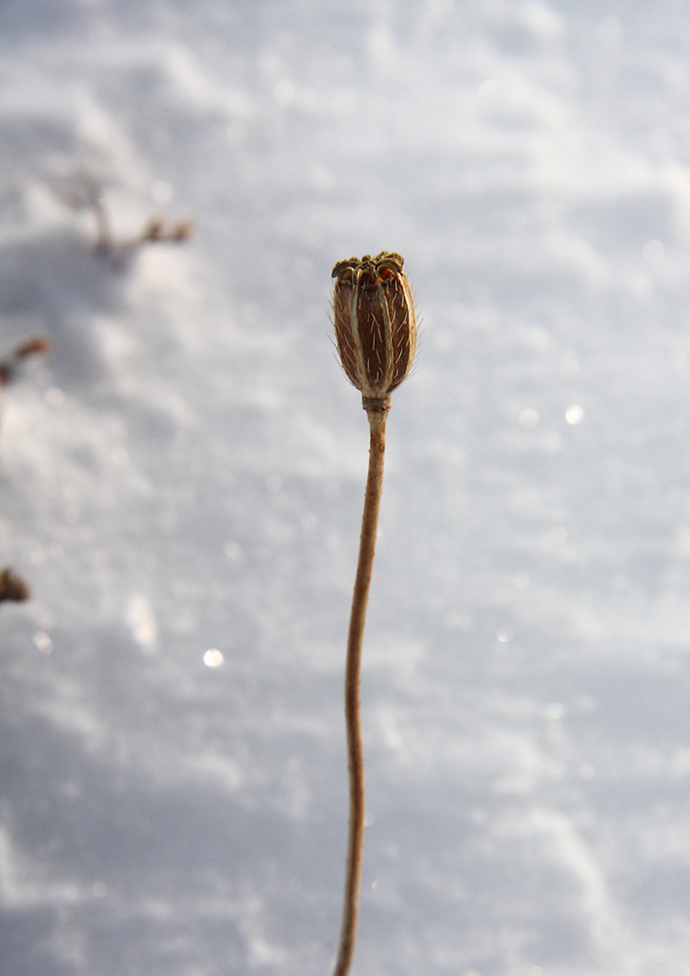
I'd like the distance from the camera to the hairy seed capsule. Reply in plain English.

Depth: 5 in.

